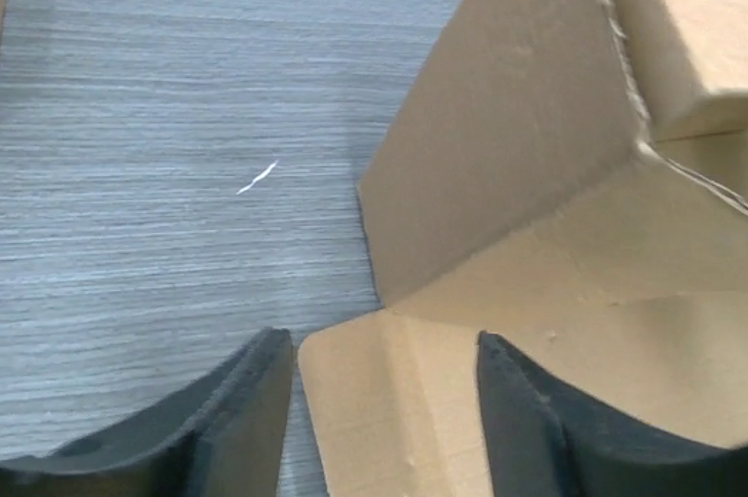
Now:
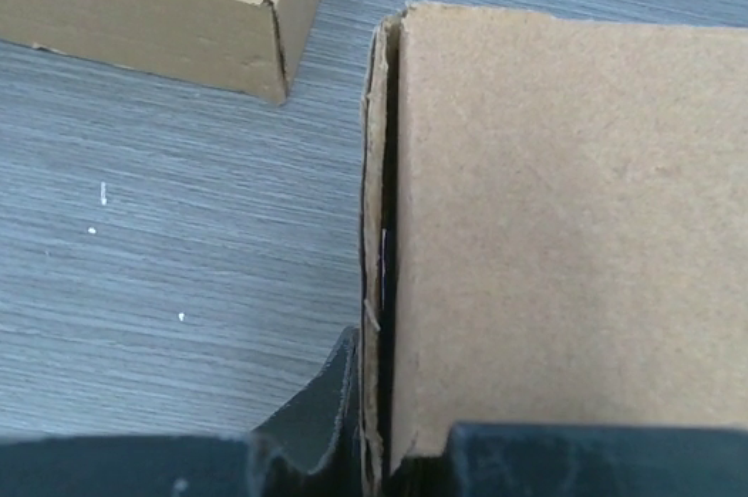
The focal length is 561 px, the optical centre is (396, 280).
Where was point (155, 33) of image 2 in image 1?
out of view
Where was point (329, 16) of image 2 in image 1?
[18, 29]
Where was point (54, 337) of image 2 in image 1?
out of view
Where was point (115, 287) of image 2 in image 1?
out of view
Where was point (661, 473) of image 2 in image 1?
on the gripper
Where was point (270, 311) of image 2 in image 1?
[19, 355]
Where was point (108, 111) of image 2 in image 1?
out of view
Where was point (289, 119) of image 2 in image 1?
out of view
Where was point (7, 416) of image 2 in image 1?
out of view
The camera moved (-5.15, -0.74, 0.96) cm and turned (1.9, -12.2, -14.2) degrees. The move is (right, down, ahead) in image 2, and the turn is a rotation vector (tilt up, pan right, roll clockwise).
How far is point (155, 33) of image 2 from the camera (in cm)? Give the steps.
Match in image 1: out of view, so can't triangulate
Depth by eye ≈ 23.4 cm
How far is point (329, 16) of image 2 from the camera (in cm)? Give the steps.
Match in image 1: (18, 29)
Lens distortion: small
With the camera's turn undone = (18, 29) rotated by (-1.9, 12.2, 14.2) degrees = (235, 12)
Shift in x = 235 - 329 = -94 px
Pixels from centre = 235 - 396 = -161 px
Depth = (focal length · move right - pixels from centre · move ahead) / shift = (561 · (-5.15) - (-161) · 0.96) / (-94) = (-2889.15 - (-154.56)) / (-94) = -2734.59 / (-94) = 29.1 cm
